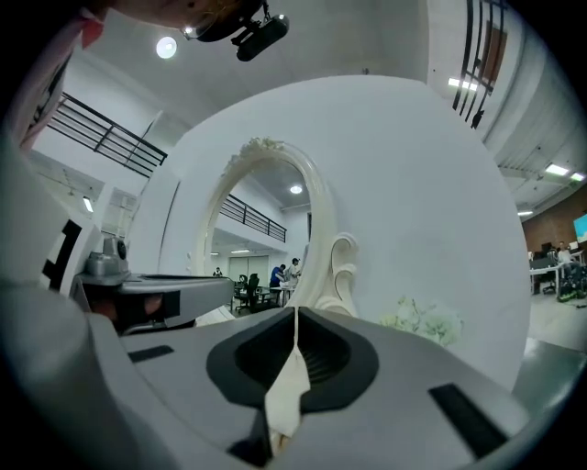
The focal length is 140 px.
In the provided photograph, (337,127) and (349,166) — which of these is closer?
(349,166)

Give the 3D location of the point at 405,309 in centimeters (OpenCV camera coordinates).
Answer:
(21.1, 14.2, 20.4)

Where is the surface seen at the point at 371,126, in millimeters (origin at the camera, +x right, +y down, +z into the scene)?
(248, -357, 345)

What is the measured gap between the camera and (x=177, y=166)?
3.824 feet

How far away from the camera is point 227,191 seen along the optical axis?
0.538 m

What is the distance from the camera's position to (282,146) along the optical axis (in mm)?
407

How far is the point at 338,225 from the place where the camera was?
30.5 centimetres

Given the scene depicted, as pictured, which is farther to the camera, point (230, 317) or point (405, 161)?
point (230, 317)

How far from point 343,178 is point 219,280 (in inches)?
13.61

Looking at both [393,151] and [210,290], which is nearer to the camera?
[210,290]

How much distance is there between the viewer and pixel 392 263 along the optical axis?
0.795 ft

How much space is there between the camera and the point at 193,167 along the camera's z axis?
0.880m

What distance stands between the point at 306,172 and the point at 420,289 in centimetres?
37.5

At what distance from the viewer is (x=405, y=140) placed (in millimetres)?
294

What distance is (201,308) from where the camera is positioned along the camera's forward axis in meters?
0.090

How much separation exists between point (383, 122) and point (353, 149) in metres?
0.177

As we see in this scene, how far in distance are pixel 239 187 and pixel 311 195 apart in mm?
348

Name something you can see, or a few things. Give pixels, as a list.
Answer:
- black railing (101, 137)
- round ceiling lamp (165, 47)
